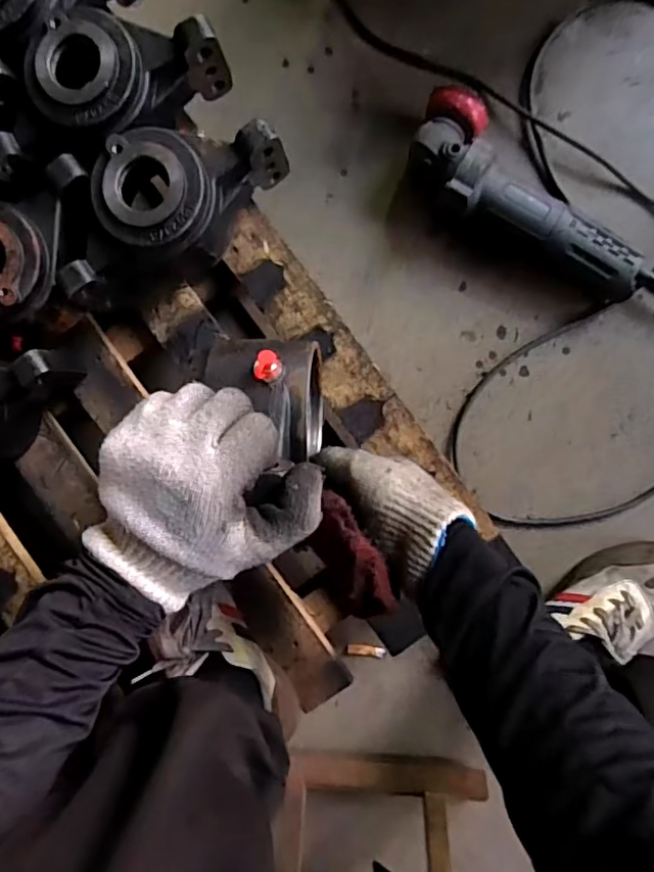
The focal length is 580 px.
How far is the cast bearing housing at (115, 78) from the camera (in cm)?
51.7
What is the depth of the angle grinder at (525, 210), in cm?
59.0
